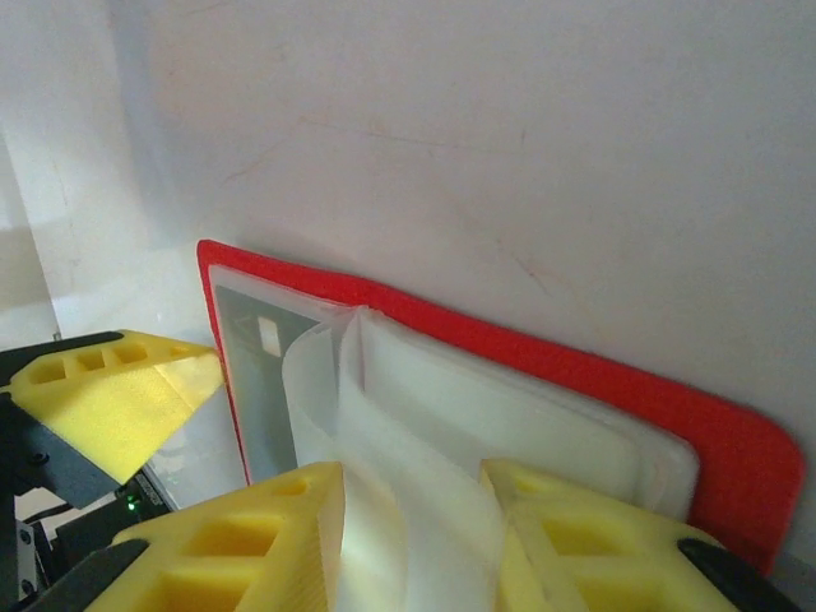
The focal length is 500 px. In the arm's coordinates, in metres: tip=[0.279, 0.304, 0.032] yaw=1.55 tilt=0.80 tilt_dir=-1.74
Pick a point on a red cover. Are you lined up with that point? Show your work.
Red cover: pixel (575, 371)
Where the gripper would land if lowered vertically: (461, 452)
Error right in the picture: about 0.020 m
Error up in the picture: about 0.024 m
Picture right, in the arm's axes = (cos(yaw), sin(yaw)) = (cos(1.55), sin(1.55)) = (0.021, 1.000)
Picture up, in the arm's axes = (-sin(yaw), cos(yaw)) = (-1.000, 0.021)
Move = error right * picture right + error up * picture up = 0.020 * (0.021, 1.000) + 0.024 * (-1.000, 0.021) = (-0.024, 0.021) m
Target = tip + move = (0.279, 0.304) + (-0.024, 0.021) = (0.255, 0.325) m
Length of the move = sqrt((-0.024)^2 + 0.021^2) = 0.032 m
Lined up (within 0.02 m)? 0.032 >= 0.02, so no
